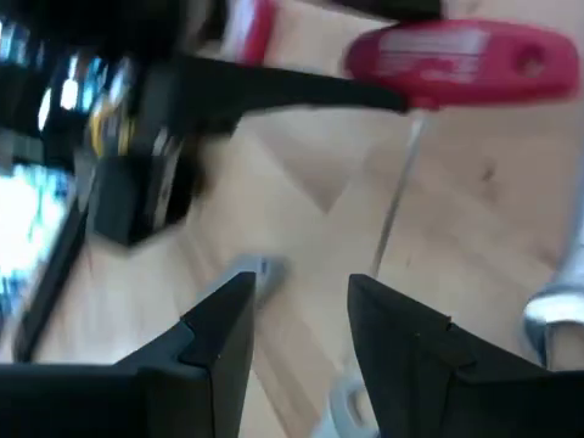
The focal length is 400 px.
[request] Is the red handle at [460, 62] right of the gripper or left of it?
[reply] right
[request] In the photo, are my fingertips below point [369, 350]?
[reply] no
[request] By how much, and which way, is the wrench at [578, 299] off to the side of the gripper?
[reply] 81mm to the right
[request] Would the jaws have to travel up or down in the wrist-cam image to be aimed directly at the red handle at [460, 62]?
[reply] up
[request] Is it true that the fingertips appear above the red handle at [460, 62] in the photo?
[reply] no
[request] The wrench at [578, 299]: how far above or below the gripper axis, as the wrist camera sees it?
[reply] 5mm down
